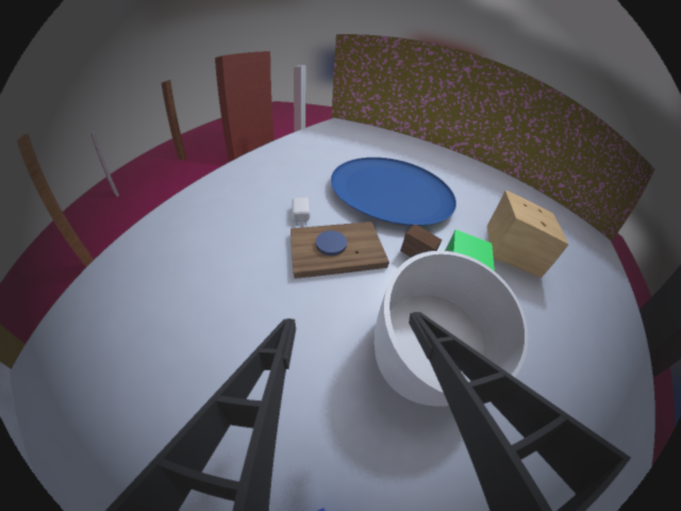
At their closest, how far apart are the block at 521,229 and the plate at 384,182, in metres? 0.068
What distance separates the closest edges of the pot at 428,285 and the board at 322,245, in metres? 0.046
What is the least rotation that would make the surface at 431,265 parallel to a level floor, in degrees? 89
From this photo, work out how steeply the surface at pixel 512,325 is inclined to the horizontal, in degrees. 89
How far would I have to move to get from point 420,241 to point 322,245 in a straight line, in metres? 0.118
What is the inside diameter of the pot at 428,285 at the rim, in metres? 0.126
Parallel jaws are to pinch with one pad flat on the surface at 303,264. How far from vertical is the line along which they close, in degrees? 0
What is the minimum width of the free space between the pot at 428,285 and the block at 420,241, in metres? 0.041
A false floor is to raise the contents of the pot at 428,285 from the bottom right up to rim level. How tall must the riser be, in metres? 0.062
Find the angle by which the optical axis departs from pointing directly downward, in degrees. 43
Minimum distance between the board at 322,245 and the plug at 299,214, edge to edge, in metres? 0.008
